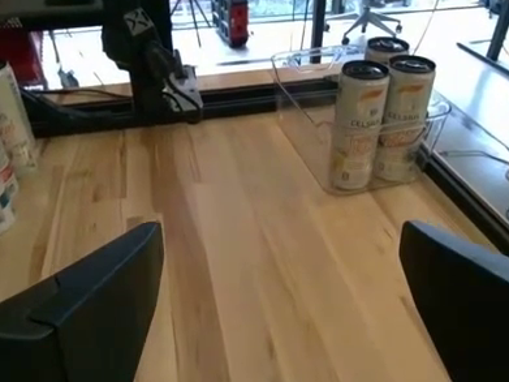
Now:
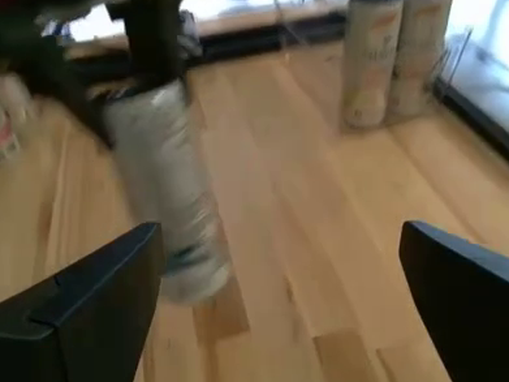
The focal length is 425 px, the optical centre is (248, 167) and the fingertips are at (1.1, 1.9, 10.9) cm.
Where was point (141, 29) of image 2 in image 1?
[144, 80]
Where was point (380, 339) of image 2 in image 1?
out of view
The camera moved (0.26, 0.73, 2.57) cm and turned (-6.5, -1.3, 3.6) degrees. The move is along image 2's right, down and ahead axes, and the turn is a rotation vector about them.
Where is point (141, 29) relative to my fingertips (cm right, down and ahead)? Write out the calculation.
In image 1: (144, 80)
Lens distortion: small
Without the rotation = (144, 80) rotated by (6.5, 1.3, -3.6) degrees = (144, 36)
Shift in y = 36 − 29 = 7 px, too small to triangulate
Estimated depth ≈ 26.6 cm
Right of the camera = (x − centre x) × depth / focal length = (141 − 248) × 26.6 / 425 = -6.7 cm
Down from the camera = (y − centre y) × depth / focal length = (29 − 167) × 26.6 / 425 = -8.6 cm
Offset = (right, down, depth) − fingertips = (-6.7, -8.6, 26.6) − (1.1, 1.9, 10.9) = (-7.8, -10.5, 15.7) cm
If I closed now, would that point be between the fingertips? no
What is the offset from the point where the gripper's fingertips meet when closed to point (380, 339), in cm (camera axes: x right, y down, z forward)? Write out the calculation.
In image 1: out of view, so can't triangulate
Estimated depth ≈ 33.2 cm
Right of the camera ≈ 10.4 cm
Down from the camera ≈ 13.6 cm
Offset = (right, down, depth) − fingertips = (10.4, 13.6, 33.2) − (1.1, 1.9, 10.9) = (9.3, 11.7, 22.3) cm
If I closed now, would that point be between the fingertips? no
